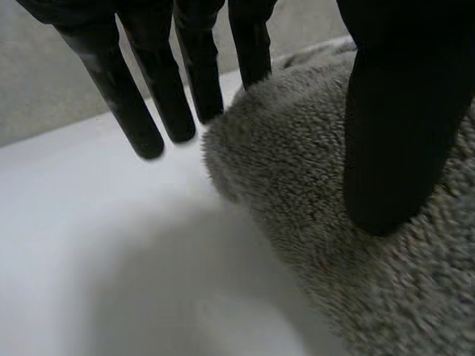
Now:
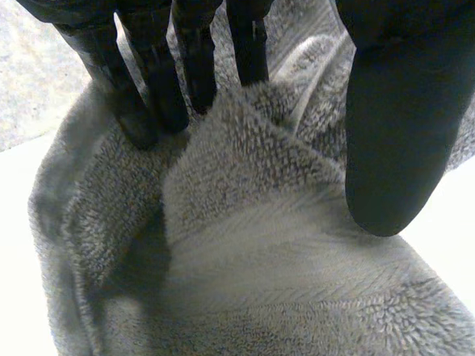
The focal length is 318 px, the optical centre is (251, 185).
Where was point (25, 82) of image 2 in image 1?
[19, 73]
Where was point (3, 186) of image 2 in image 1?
out of view
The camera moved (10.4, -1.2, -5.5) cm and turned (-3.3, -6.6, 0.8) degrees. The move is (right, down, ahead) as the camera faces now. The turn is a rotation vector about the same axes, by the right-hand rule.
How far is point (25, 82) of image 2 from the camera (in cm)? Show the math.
Same point in image 1: (19, 73)
Lens distortion: small
Corrected for the turn = (19, 73) rotated by (3.3, 6.6, -0.8) degrees = (65, 64)
Shift in x = 65 − 25 = 40 px
Pixels from centre = 65 − 251 = -186 px
Depth = (focal length × move right − pixels from centre × move ahead) ÷ shift = (318 × 10.4 − (-186) × (-5.5)) ÷ 40 = (3307.2 − 1023) ÷ 40 = 2284.2 ÷ 40 = 57.1 cm
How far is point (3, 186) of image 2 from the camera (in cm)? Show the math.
Same point in image 1: out of view, so can't triangulate
Estimated depth ≈ 47.9 cm
